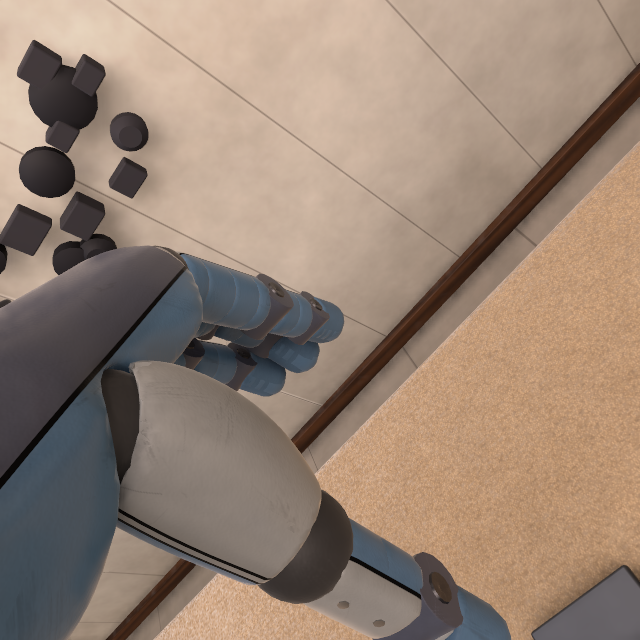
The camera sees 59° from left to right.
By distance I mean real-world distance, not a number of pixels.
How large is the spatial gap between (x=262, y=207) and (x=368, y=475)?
2.380 feet

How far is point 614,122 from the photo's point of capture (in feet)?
4.560

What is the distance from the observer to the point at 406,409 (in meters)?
0.661

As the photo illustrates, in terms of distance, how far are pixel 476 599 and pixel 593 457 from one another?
0.440 meters

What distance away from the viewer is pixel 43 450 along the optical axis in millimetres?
63

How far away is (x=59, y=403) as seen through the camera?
6.8 cm

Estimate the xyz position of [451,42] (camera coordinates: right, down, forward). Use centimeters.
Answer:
(26.6, -56.1, 114.0)

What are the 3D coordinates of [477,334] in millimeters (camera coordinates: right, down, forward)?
(175, 16, 625)

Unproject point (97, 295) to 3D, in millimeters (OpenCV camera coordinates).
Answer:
(-35, -4, 90)

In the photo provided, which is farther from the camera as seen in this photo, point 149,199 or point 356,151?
point 356,151

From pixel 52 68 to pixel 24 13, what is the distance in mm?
107

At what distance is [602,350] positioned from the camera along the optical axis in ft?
1.708

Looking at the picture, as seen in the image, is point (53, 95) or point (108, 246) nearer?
point (53, 95)

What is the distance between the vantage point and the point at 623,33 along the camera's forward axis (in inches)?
49.89

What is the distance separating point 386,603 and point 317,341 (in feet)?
0.315

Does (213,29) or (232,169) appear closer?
(213,29)

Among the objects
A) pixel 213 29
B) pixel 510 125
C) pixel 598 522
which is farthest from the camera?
pixel 510 125

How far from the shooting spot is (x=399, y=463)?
641 mm

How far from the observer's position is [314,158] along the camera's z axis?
1195 millimetres

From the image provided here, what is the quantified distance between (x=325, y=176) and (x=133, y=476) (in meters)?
1.203

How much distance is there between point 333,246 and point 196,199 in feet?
1.162

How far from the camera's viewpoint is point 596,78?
1.318 m

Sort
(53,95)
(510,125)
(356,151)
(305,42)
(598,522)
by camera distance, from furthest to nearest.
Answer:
(510,125)
(356,151)
(305,42)
(53,95)
(598,522)
